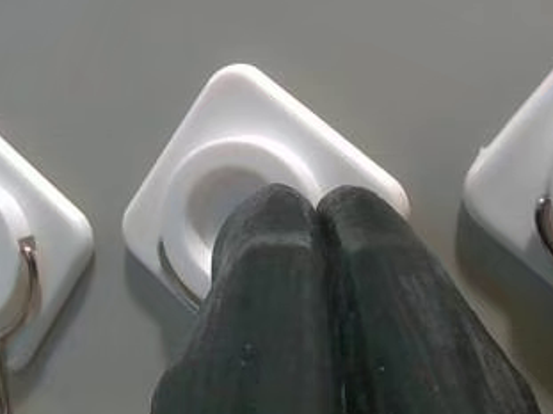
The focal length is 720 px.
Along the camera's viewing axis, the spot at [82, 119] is 142 millimetres out.
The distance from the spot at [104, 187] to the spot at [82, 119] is 14 millimetres.
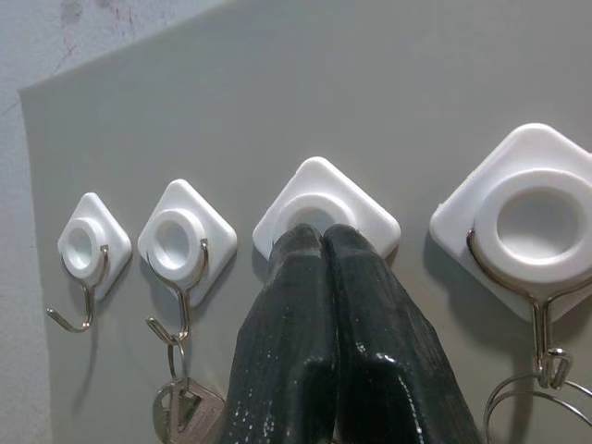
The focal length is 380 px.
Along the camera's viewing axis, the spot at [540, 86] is 100 millimetres out.
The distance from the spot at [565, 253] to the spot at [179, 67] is 155 millimetres.
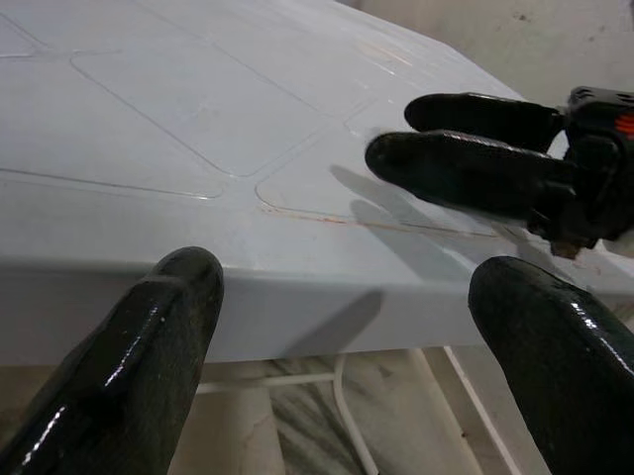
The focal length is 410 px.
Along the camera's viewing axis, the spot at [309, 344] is 136 millimetres out.
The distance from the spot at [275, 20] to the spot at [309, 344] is 401 millimetres.
